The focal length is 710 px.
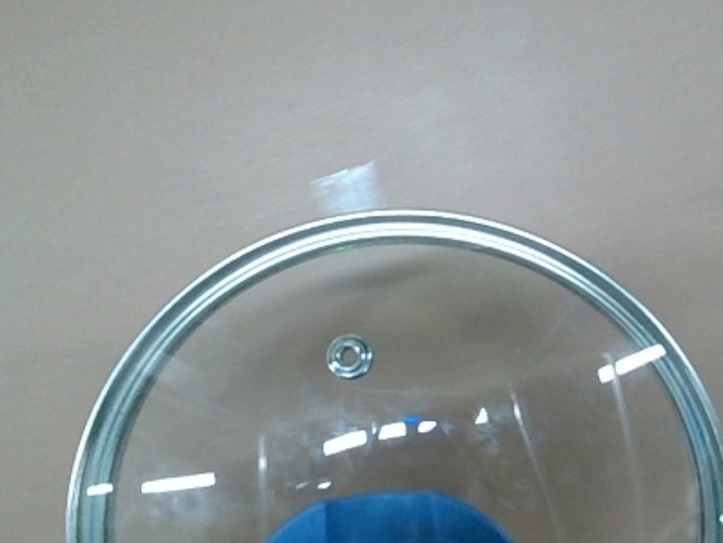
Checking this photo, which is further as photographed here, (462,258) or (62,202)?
(62,202)

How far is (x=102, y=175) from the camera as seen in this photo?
31.2 cm

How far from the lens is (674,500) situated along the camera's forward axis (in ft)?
0.898

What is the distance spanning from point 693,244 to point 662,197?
25 millimetres

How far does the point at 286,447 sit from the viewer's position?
295 millimetres

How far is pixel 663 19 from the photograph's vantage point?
0.286 metres

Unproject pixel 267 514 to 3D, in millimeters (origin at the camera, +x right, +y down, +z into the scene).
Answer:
(-38, 100, 289)

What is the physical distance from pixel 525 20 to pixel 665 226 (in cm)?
10.4

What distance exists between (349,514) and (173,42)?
235mm

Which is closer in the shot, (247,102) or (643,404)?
(643,404)

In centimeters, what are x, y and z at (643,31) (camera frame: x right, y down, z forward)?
(11.8, -10.0, 28.7)

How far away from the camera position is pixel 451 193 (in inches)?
11.76

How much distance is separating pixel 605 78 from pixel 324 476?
0.665 ft

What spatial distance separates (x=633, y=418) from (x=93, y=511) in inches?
8.03

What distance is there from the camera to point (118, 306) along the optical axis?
0.315m

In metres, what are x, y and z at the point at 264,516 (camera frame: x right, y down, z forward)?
(-0.039, 0.101, 0.290)

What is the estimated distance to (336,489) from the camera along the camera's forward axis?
0.892 ft

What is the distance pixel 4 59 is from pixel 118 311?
11.4cm

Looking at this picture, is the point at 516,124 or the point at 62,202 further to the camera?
the point at 62,202

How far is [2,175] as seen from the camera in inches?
12.45

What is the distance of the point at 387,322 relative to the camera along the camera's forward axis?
289mm
